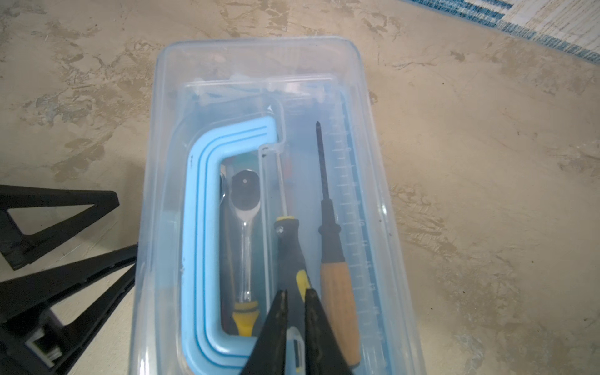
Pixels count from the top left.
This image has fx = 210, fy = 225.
Point the gripper at the folded handle near column 201, row 227: going by the camera picture, up or down?
Looks like up.

How far should the hand move laterally to line up with the folded handle near column 201, row 227?
Approximately 5.0 cm left.

fingertips to the folded handle near column 201, row 227, forward component along the gripper's pointing direction only?
Roughly 3.0 cm ahead of the tips.

